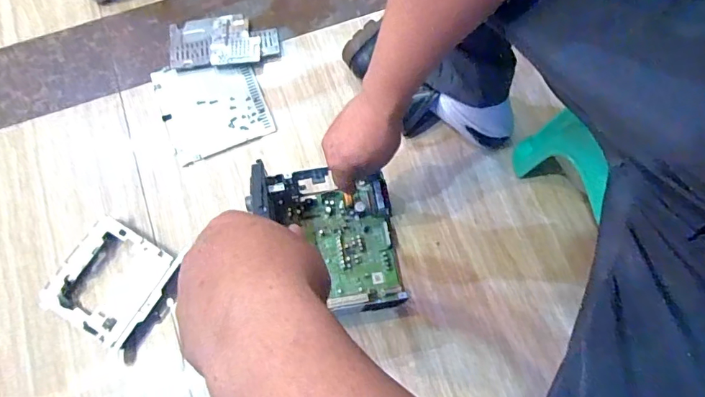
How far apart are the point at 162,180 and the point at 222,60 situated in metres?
0.216

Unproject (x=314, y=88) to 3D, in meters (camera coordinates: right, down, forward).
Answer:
(-0.061, -0.178, 0.756)

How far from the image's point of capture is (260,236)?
22.9 centimetres

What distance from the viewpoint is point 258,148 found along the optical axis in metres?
0.726

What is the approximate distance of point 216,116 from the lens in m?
0.746

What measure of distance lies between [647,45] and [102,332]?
27.12 inches

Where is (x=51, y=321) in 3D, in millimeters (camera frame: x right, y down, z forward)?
(-429, 175, 664)

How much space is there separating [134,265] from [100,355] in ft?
0.430

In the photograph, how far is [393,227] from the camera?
67.8 cm

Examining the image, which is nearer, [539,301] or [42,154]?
[539,301]

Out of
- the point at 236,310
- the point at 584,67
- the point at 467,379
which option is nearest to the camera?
the point at 236,310

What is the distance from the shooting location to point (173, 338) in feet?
2.150

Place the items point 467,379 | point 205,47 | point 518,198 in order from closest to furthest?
point 467,379, point 518,198, point 205,47

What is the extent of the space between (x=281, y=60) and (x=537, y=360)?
590mm

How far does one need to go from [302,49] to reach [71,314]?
1.719 ft

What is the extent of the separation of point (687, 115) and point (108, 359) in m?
0.717

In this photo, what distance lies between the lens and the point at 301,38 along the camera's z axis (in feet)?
2.567

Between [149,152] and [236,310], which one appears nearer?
[236,310]

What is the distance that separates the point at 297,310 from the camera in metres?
0.183

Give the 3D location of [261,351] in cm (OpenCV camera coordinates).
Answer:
(-3.4, 5.6, 17.2)

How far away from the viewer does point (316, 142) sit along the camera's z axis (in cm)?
73.5

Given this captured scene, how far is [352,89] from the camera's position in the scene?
2.452 feet

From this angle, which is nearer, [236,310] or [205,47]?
[236,310]
